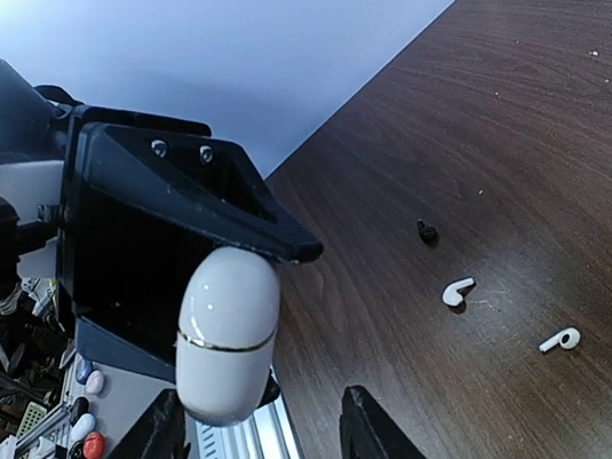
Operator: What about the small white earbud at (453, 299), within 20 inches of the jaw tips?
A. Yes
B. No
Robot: A. Yes
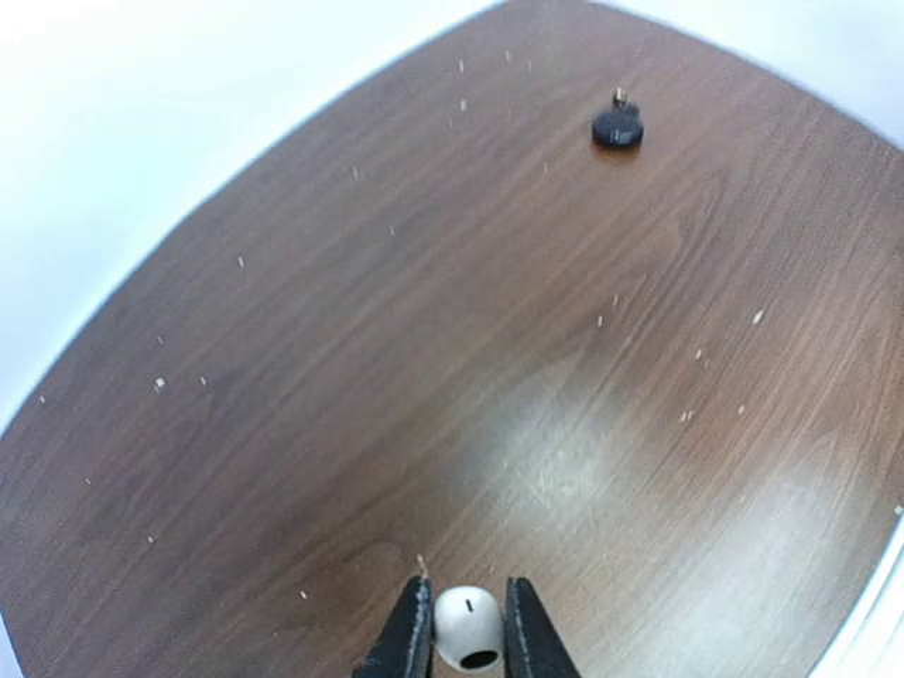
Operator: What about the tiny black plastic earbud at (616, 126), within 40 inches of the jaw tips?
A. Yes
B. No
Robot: A. Yes
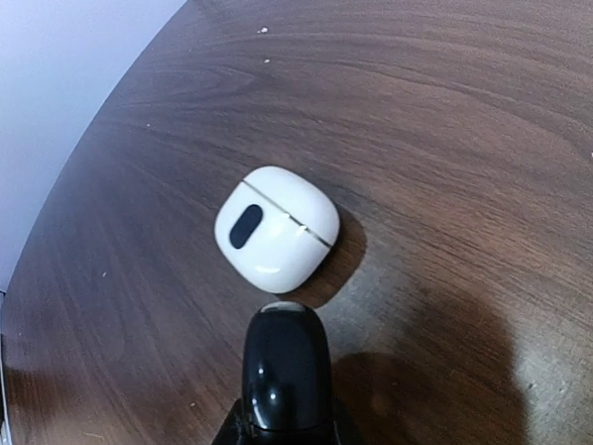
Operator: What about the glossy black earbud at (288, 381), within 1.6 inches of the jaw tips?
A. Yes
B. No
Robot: A. Yes
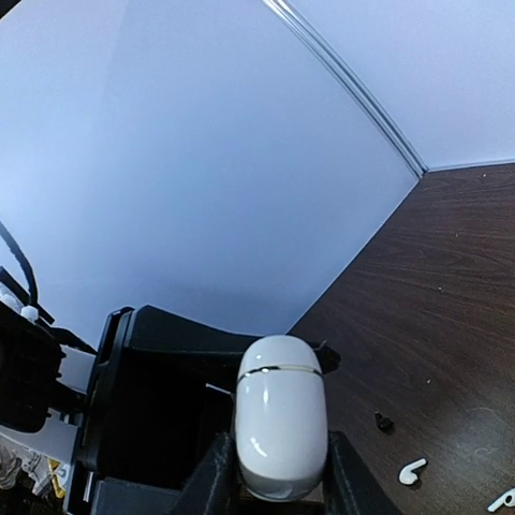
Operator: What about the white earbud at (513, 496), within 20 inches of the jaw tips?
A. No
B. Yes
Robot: B. Yes
